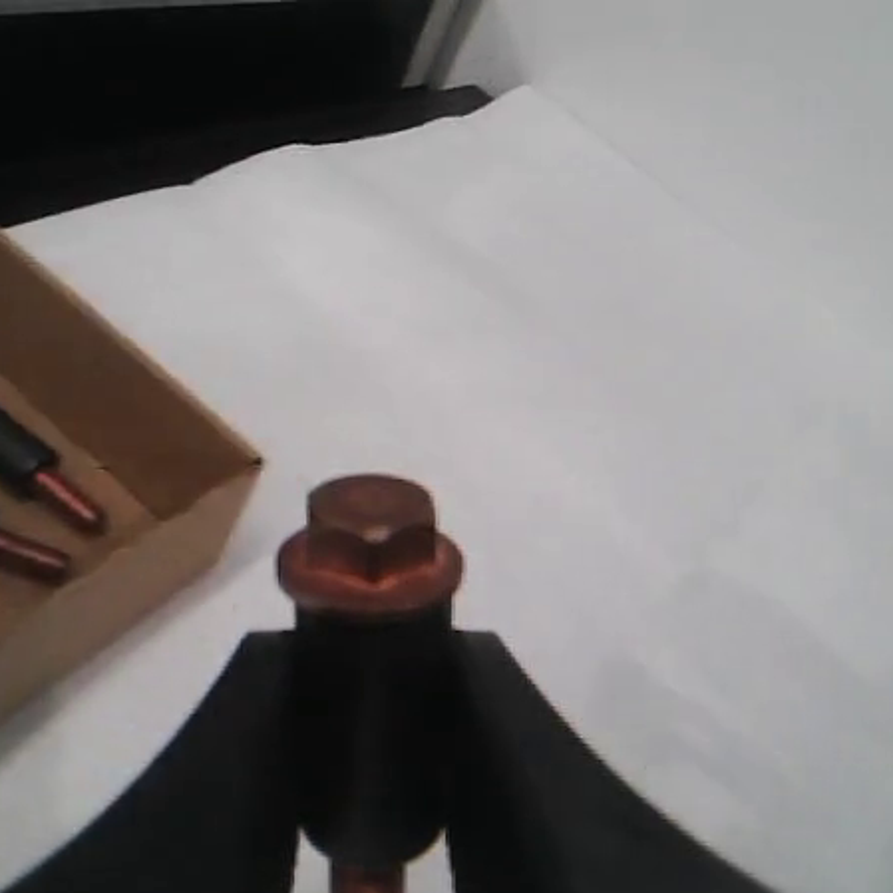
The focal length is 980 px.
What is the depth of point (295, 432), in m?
0.366
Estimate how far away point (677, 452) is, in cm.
46.4
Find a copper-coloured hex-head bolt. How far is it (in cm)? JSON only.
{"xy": [370, 555], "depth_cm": 9.9}
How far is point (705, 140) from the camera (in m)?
0.696
